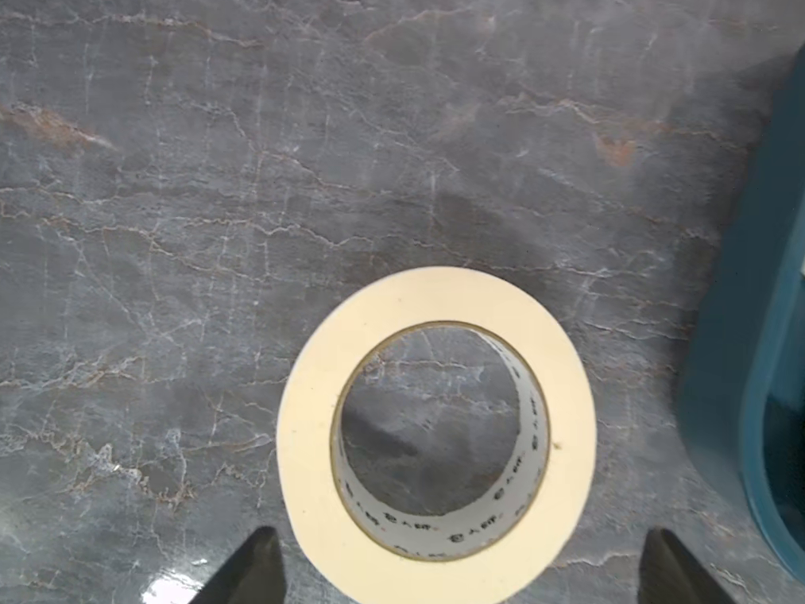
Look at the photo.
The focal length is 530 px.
the loose roll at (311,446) lateral side vs the fingertips: Left
the storage box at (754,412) lateral side vs the fingertips: Right
the loose roll camera distance: 18.3 centimetres
the storage box depth value: 17.3 centimetres
